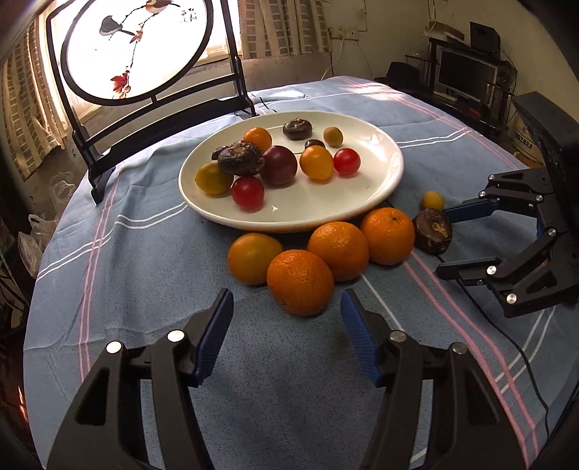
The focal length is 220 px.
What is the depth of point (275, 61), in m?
0.863
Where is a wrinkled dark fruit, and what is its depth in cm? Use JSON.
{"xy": [433, 227], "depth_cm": 15.9}
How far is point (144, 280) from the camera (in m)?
0.173
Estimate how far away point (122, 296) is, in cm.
15.4
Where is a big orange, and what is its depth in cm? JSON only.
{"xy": [387, 229], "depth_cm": 14.4}
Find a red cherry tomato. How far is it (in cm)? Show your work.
Pixel: (248, 191)
Endpoints: (247, 176), (247, 210)
Size in pixels = 210 - 176 = 34 px
Real size: about 3.1 cm
Distance from the camera = focal length * real size / size in pixels = 220 * 3.1 / 34 = 20.1 cm
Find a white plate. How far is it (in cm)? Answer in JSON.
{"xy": [304, 204], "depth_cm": 20.8}
